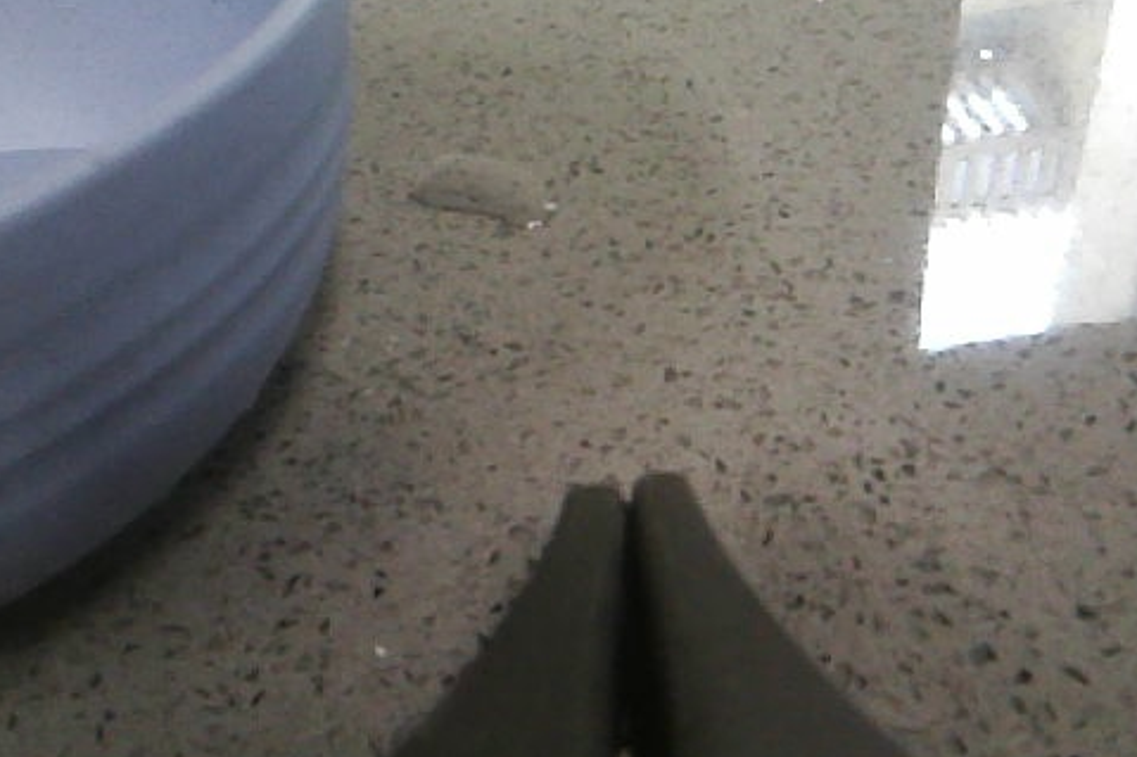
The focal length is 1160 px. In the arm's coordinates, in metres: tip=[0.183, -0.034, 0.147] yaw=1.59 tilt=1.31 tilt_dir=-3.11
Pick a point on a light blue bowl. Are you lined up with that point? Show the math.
Light blue bowl: at (84, 181)
Spot straight below the gripper: (664, 740)
Offset right in the picture ≈ -0.047 m
Offset up in the picture ≈ 0.014 m
Picture right, in the arm's axes = (cos(yaw), sin(yaw)) = (cos(1.59), sin(1.59)) = (-0.019, 1.000)
Picture up, in the arm's axes = (-sin(yaw), cos(yaw)) = (-1.000, -0.019)
Move = offset right * picture right + offset up * picture up = -0.047 * (-0.019, 1.000) + 0.014 * (-1.000, -0.019) = (-0.013, -0.047) m
New position = tip + move = (0.183, -0.034) + (-0.013, -0.047) = (0.170, -0.081) m
Length of the move = sqrt((-0.013)^2 + (-0.047)^2) = 0.049 m
Lined up (within 0.02 m)? 0.049 >= 0.02, so no
